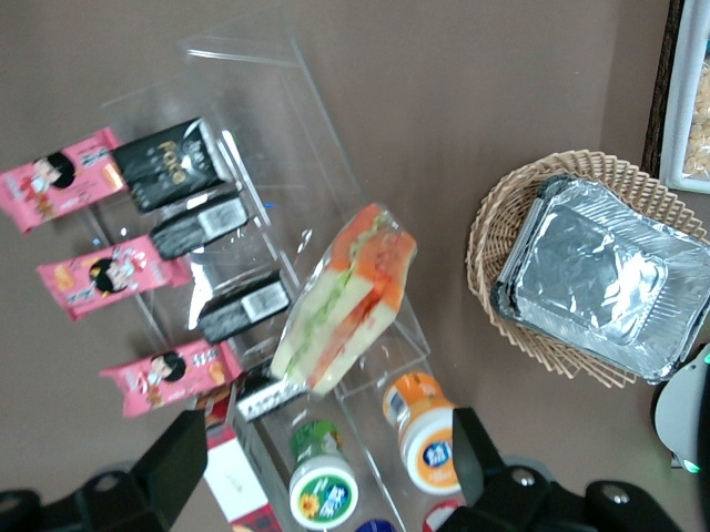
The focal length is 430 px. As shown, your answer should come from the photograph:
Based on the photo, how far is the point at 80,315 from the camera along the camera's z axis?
38.8 cm

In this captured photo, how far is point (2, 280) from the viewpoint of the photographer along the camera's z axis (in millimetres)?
427

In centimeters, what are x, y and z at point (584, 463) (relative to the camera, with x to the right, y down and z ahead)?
(30.9, 27.3, 58.4)

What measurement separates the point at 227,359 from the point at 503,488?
36.9cm

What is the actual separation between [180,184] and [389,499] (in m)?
0.433

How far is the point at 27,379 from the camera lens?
44.7cm

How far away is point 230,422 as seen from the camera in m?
0.380

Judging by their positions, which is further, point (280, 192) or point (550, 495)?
point (280, 192)

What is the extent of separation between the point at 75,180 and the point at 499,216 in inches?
16.61

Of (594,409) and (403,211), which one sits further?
(594,409)

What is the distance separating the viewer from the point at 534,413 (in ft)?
1.827

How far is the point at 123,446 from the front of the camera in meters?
0.477

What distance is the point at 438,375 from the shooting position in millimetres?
524

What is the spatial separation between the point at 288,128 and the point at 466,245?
0.239 metres

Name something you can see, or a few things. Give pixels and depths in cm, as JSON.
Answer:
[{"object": "sandwich", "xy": [345, 294], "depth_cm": 23.1}]

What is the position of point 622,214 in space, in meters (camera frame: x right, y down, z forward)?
(0.271, -0.054, 0.437)

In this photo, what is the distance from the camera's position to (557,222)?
0.462 meters

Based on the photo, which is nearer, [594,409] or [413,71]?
[413,71]
